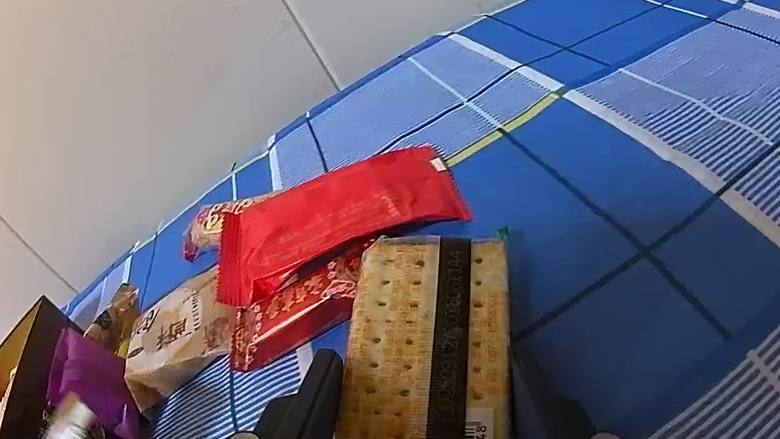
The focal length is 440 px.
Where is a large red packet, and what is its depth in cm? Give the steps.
Position in the image: (370, 197)
Edge pixels: (219, 266), (451, 175)
Apparent size = √((451 − 219)² + (266 − 175)²) = 249 px
True size ≈ 12.0 cm
Distance = focal length × true size / apparent size = 440 × 12.0 / 249 = 21.2 cm
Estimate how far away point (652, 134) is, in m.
0.175
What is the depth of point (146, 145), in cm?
36.4
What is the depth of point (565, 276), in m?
0.149
